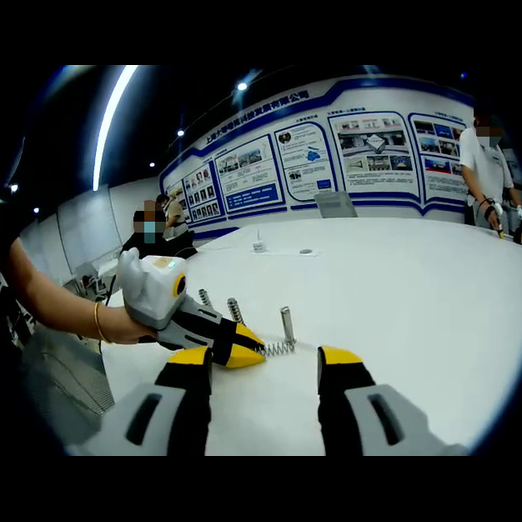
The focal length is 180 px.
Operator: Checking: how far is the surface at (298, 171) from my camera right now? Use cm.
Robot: 206.5
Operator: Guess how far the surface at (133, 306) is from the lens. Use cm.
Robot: 14.1
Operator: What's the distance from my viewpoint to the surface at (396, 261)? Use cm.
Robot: 34.1
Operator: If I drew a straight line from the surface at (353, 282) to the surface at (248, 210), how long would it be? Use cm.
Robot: 269.1
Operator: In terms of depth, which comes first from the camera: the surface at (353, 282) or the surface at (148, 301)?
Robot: surface at (148, 301)
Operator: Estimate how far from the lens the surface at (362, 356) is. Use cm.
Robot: 16.3
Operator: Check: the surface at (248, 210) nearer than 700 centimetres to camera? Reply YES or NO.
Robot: YES
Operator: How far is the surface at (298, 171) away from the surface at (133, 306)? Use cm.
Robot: 236.6
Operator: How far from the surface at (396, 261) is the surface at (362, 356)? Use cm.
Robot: 30.1
